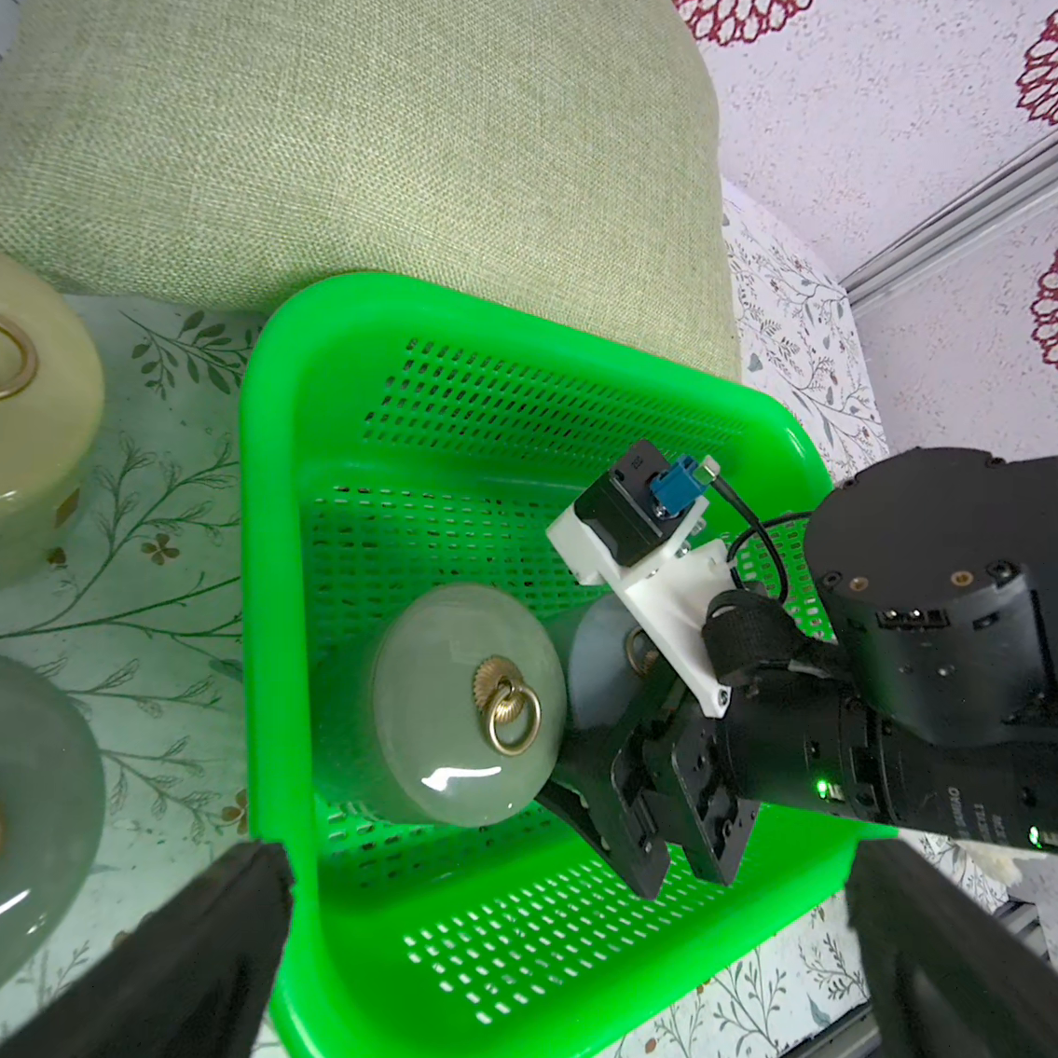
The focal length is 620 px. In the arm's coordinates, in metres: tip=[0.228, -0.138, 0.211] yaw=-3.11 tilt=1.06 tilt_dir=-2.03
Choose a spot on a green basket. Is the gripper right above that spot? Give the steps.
Green basket: pixel (476, 957)
Going straight down, the gripper lands at: (246, 838)
Gap right in the image: about 0.077 m
Gap up in the image: about -0.039 m
Image right, in the arm's axes = (cos(yaw), sin(yaw)) = (cos(-3.11), sin(-3.11)) = (-1.000, -0.032)
Image up, in the arm's axes = (-sin(yaw), cos(yaw)) = (0.032, -1.000)
Move = gap right * image right + gap up * image up = 0.077 * (-1.000, -0.032) + (-0.039) * (0.032, -1.000) = (-0.078, 0.037) m
Target = tip + move = (0.228, -0.138) + (-0.078, 0.037) = (0.150, -0.101) m
Distance to move = sqrt((-0.078)^2 + 0.037^2) = 0.086 m
Lined up (within 0.02 m)? 0.086 >= 0.02, so no
